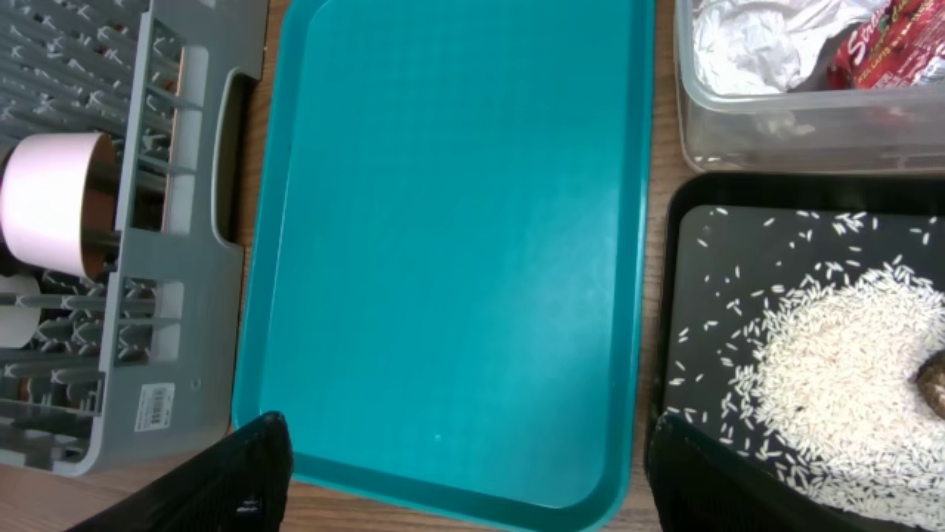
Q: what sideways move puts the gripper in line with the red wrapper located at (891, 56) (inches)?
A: right: 9.3
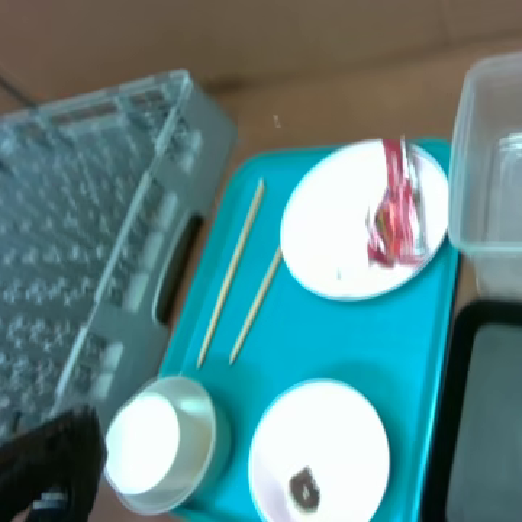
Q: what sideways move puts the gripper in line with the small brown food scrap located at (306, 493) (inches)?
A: left: 0.7
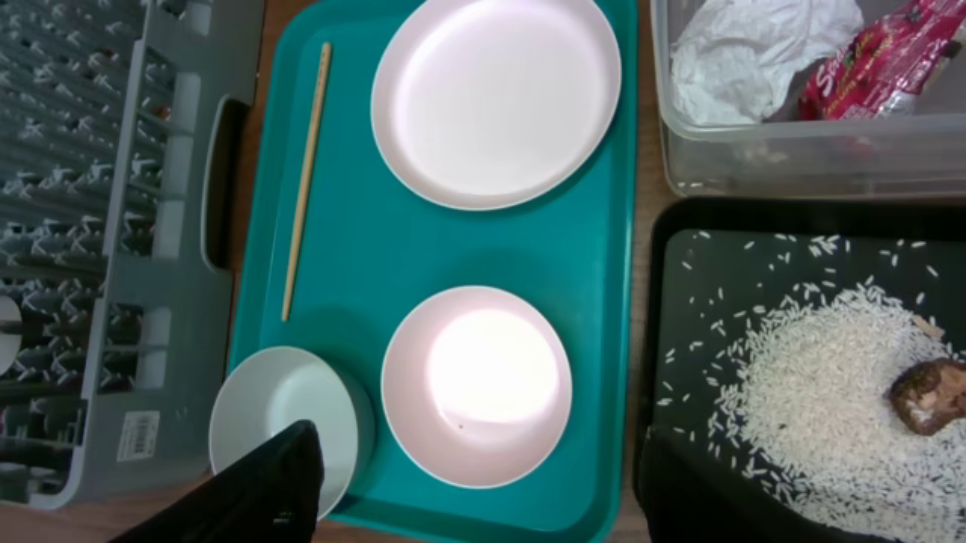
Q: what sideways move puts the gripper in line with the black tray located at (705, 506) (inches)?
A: right: 1.3
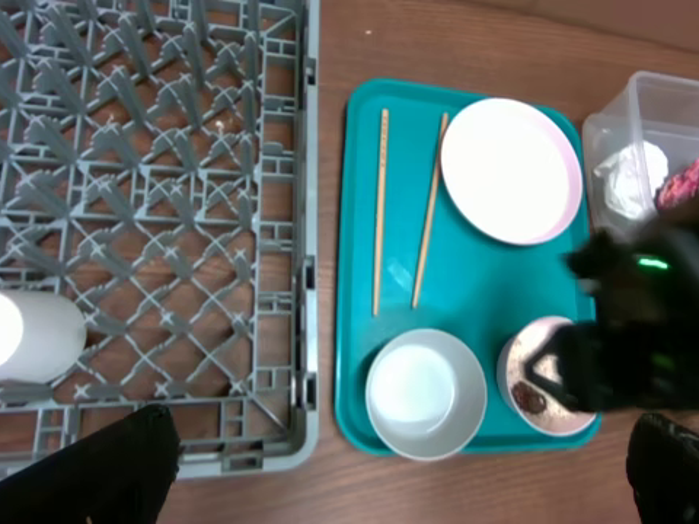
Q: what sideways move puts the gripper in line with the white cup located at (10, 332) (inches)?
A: left: 10.3
